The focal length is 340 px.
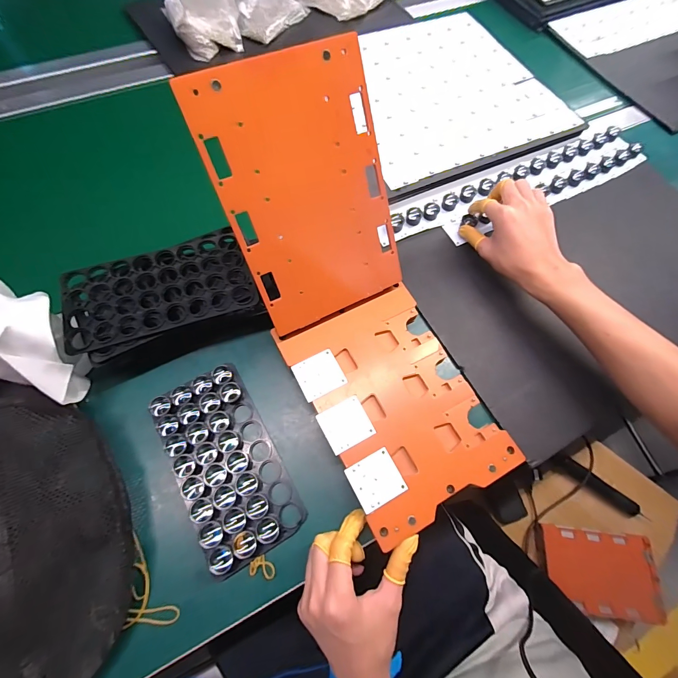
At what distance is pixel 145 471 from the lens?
36.2cm

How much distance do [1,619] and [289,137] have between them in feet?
1.547

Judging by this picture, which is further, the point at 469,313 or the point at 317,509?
the point at 469,313

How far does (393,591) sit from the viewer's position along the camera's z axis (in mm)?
302

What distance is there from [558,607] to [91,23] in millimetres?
1618

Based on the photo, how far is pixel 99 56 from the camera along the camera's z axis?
0.611 metres

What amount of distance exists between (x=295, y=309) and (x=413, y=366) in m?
0.144

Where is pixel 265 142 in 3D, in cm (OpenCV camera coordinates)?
(-6.3, -16.9, 29.5)

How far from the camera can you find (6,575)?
286 millimetres

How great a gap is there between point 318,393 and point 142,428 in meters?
0.198

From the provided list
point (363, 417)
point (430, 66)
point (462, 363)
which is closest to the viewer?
point (363, 417)

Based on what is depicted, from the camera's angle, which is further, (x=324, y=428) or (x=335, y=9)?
(x=335, y=9)

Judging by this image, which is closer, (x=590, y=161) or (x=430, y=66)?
(x=590, y=161)

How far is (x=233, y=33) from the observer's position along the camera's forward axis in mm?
611

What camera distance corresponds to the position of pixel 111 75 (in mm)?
622

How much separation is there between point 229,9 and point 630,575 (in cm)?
141.9

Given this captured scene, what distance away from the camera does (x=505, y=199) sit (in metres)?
0.424

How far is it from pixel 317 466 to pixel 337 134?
334 mm

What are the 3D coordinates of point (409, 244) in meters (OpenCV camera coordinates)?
(0.098, -0.131, 0.477)

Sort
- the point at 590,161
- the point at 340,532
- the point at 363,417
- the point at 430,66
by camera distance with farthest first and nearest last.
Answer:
1. the point at 430,66
2. the point at 590,161
3. the point at 363,417
4. the point at 340,532

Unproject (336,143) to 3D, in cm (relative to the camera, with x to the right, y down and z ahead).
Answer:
(-0.2, -18.2, 31.9)

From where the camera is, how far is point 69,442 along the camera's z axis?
1.118ft

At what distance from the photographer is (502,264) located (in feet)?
1.373
